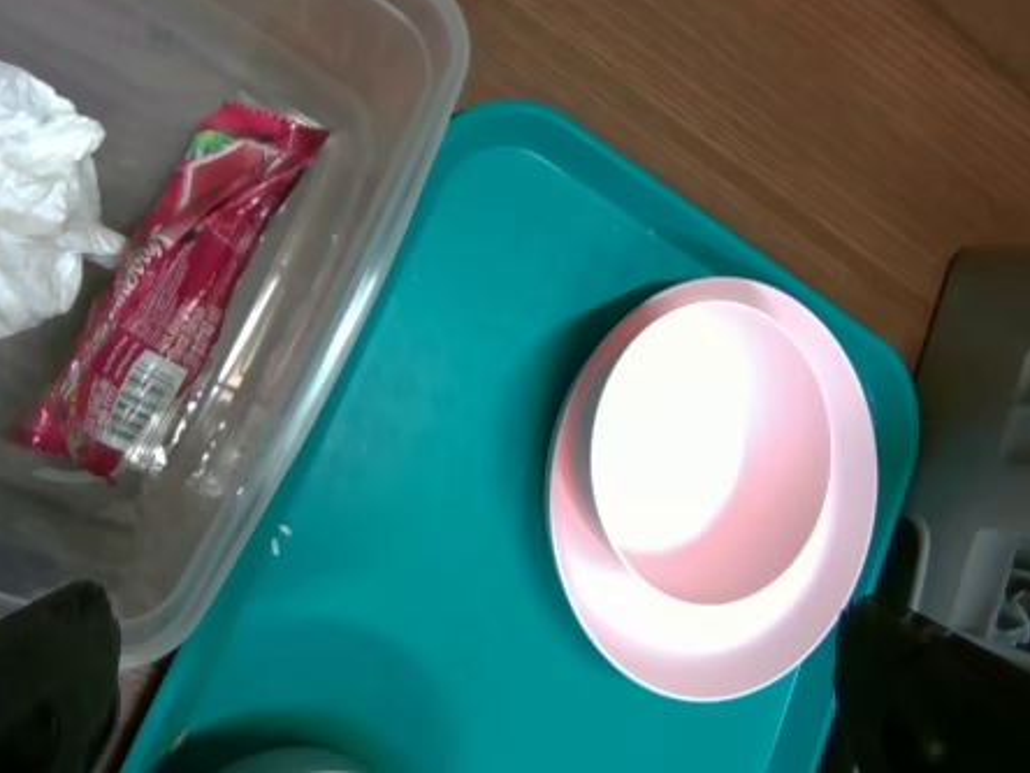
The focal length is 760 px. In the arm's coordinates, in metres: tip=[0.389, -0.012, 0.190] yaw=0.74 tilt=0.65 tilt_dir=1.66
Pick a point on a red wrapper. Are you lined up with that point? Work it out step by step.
Red wrapper: pixel (149, 333)
Where the gripper would land, going straight down: (251, 469)
Offset right in the picture ≈ -0.035 m
Offset up in the picture ≈ 0.047 m
Picture right, in the arm's axes = (cos(yaw), sin(yaw)) = (cos(0.74), sin(0.74)) = (0.738, 0.674)
Picture up, in the arm's axes = (-sin(yaw), cos(yaw)) = (-0.674, 0.738)
Move = offset right · picture right + offset up · picture up = -0.035 · (0.738, 0.674) + 0.047 · (-0.674, 0.738) = (-0.058, 0.011) m
New position = tip + move = (0.389, -0.012) + (-0.058, 0.011) = (0.331, -0.001) m
Length of the move = √((-0.058)² + 0.011²) = 0.059 m
Lined up (within 0.02 m)? 0.059 ≥ 0.02, so no
